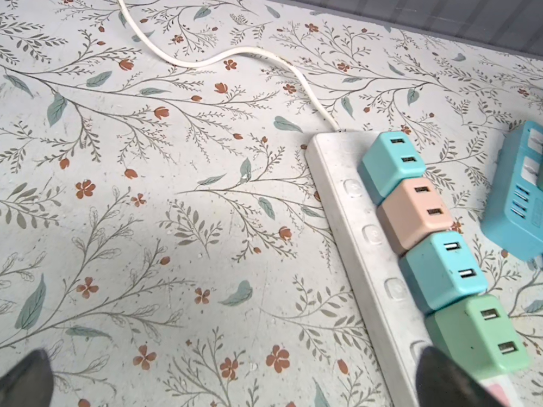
Would a block dropped immediately to the image-right of the cube chargers at x=442, y=269 crowd the space between the cube chargers at x=442, y=269 and the long power strip at x=360, y=223?
no

After mirroring the image left-to-right, would the long power strip at x=360, y=223 sit to the left or right of the cube chargers at x=442, y=269?
right

To hold on to the blue socket block at x=518, y=212 for as long as possible while panning, which way should the camera go, right or left?
right

